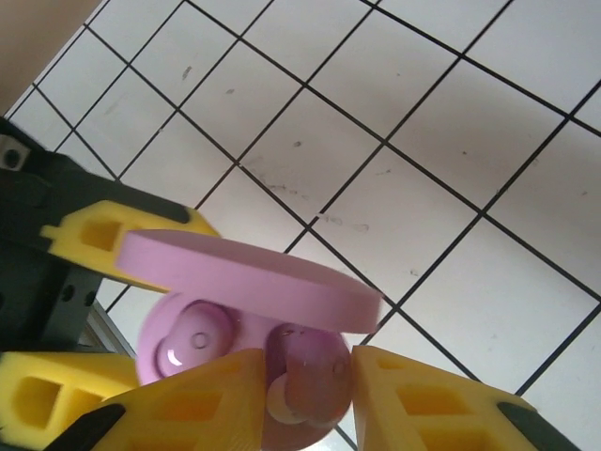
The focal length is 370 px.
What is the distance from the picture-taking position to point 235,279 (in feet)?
0.22

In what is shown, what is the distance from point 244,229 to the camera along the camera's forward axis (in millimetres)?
344

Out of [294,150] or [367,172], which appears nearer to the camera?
[367,172]

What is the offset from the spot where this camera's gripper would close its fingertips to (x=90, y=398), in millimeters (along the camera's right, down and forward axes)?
(-59, 11, 6)

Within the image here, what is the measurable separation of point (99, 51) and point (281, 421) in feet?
1.66

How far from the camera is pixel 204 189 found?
1.199 ft

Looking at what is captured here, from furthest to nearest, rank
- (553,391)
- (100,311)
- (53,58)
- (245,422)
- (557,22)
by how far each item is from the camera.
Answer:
1. (53,58)
2. (100,311)
3. (557,22)
4. (553,391)
5. (245,422)

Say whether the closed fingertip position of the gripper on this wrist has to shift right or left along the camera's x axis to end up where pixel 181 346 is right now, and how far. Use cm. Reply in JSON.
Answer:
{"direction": "left", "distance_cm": 3.2}

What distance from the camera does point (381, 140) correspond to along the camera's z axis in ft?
1.06

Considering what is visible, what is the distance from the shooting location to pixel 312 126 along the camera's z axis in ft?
1.14

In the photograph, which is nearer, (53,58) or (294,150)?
(294,150)

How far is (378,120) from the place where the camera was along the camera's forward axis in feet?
1.08

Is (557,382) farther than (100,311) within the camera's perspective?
No

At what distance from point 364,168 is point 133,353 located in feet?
0.90

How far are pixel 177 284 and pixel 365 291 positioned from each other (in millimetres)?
36

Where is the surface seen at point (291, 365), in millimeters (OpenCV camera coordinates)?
(-2, 32, 87)

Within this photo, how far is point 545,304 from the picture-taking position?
26.5 cm

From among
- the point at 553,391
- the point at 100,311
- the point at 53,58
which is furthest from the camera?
the point at 53,58

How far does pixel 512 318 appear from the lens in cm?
26.9

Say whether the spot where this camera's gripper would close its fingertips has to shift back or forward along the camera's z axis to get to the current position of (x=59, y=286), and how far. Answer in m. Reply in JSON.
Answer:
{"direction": "forward", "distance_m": 0.041}

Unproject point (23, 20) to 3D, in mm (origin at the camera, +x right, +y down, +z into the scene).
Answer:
(-357, -270, 476)

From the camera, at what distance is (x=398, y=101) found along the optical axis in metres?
0.33

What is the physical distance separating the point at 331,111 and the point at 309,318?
305 mm

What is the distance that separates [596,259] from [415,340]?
5.51 inches

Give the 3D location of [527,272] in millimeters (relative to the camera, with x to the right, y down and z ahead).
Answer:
(168, 32, 272)

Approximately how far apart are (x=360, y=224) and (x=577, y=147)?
174 mm

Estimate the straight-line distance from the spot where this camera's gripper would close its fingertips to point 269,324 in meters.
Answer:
0.01
